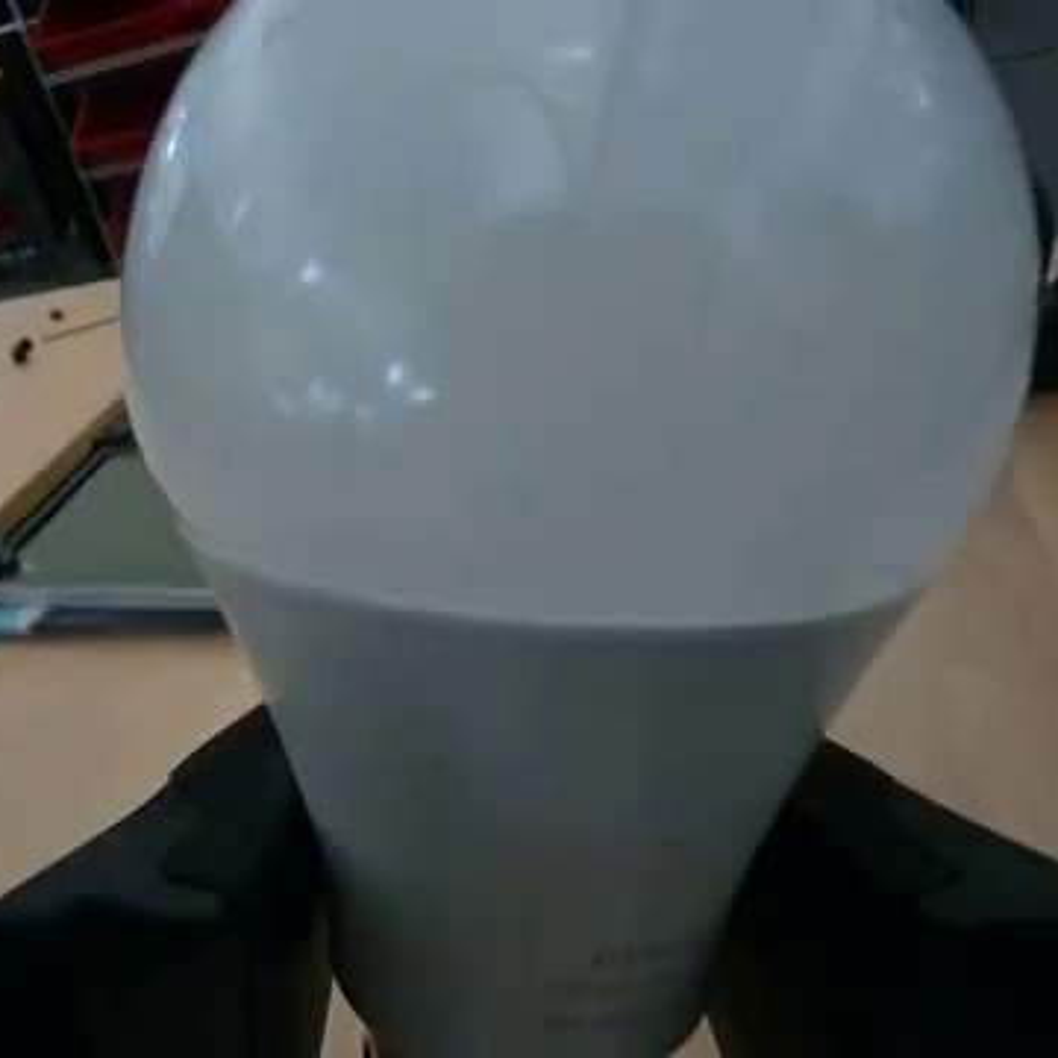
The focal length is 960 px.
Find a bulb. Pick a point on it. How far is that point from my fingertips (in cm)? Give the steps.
Where the fingertips would meet: pixel (497, 702), depth ~ 11.0 cm
Bulb: pixel (583, 280), depth ~ 5.3 cm
Ahead = object depth - fingertip depth = 5.3 - 11.0 = -5.7 cm
Right of the fingertips ~ 0.0 cm
Down from the fingertips ~ -3.3 cm
Straight-line distance = sqrt(ahead**2 + right**2 + down**2) = sqrt((-5.7)**2 + 0.0**2 + (-3.3)**2) = 6.6 cm
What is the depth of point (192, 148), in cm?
6.1
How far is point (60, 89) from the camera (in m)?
3.33
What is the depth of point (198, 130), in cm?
6.1
